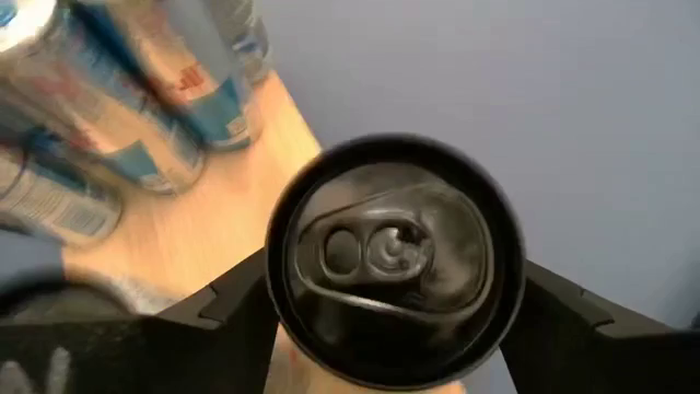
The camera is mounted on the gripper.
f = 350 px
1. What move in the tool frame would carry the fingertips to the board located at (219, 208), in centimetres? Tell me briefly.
You'd move 10.5 centimetres left, 3.8 centimetres down and 13.1 centimetres forward.
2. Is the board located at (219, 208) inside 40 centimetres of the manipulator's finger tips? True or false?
True
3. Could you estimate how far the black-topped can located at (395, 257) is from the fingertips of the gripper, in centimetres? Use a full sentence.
From the fingertips, the distance to the black-topped can located at (395, 257) comes to 3.5 centimetres.
